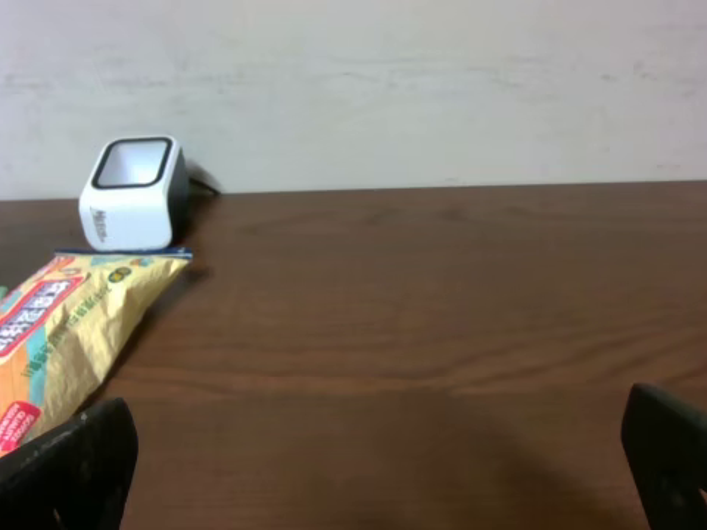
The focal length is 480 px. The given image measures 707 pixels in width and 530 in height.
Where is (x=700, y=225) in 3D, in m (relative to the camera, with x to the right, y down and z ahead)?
(0.367, -0.041, 0.489)

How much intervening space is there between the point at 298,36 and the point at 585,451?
0.48 meters

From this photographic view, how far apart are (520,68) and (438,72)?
9.4 centimetres

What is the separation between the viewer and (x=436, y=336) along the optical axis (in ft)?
1.20

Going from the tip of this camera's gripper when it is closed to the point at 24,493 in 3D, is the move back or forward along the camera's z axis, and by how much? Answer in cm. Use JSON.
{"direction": "back", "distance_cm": 2.8}

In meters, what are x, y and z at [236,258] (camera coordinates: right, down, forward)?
(-0.117, -0.007, 0.483)

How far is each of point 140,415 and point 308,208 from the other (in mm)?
319

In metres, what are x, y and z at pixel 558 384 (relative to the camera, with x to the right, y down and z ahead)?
(0.138, 0.081, 0.316)

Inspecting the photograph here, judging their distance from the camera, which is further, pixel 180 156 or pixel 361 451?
pixel 180 156

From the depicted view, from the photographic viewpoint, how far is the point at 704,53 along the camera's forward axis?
1.697 feet

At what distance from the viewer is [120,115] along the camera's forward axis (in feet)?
1.90

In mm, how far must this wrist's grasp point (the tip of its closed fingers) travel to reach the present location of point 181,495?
216

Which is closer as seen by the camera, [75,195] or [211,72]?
[211,72]

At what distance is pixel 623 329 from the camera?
1.176 ft

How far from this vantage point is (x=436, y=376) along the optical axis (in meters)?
0.33

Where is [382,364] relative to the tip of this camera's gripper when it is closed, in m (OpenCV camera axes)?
(0.018, 0.037, 0.248)

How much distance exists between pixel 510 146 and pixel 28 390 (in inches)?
20.88

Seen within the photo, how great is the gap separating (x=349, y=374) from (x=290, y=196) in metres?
0.33

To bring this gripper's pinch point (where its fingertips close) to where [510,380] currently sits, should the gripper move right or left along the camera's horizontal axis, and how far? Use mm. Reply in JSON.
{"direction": "right", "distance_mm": 104}

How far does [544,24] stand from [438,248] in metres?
0.28

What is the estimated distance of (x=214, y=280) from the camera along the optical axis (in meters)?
0.45

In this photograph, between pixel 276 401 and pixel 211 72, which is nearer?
pixel 276 401

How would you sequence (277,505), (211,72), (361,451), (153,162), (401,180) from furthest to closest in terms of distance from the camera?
1. (401,180)
2. (211,72)
3. (153,162)
4. (361,451)
5. (277,505)

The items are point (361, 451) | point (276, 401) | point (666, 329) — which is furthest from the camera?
point (666, 329)

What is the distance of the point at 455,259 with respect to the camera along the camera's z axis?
1.503ft

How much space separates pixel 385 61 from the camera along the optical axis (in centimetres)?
53.6

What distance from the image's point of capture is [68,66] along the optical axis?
0.55 m
